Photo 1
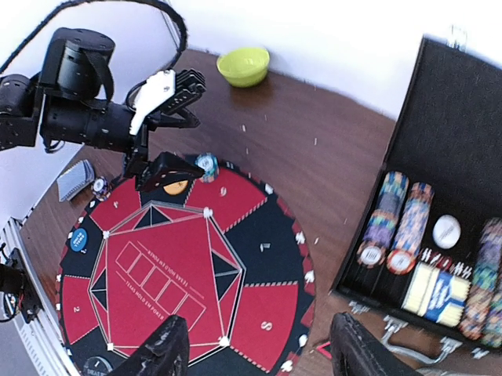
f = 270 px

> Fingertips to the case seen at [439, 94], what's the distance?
34.4 centimeters
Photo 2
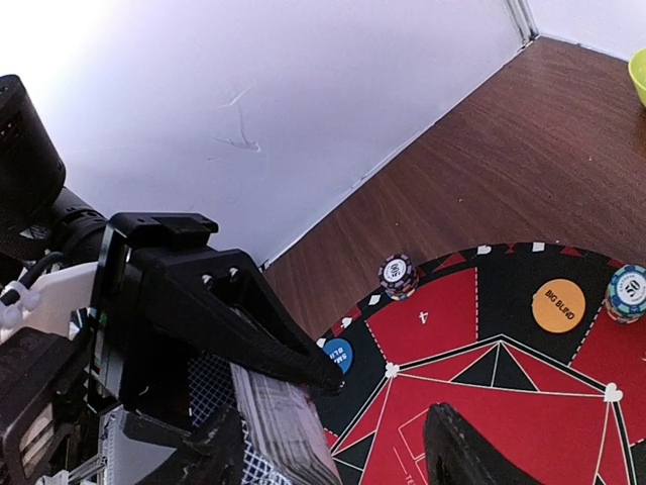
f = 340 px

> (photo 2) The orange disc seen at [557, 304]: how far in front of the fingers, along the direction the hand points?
14.0 centimeters
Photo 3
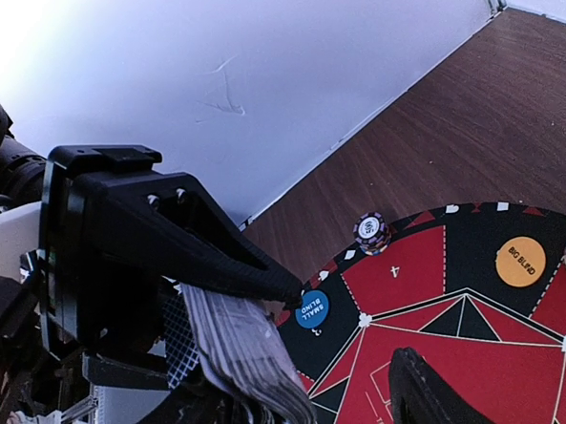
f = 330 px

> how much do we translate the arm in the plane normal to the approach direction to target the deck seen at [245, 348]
left by 1.8 centimeters, up by 1.8 centimeters
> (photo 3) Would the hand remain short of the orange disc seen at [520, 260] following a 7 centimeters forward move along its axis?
yes
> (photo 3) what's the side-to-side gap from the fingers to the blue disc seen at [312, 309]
right by 0.6 centimeters
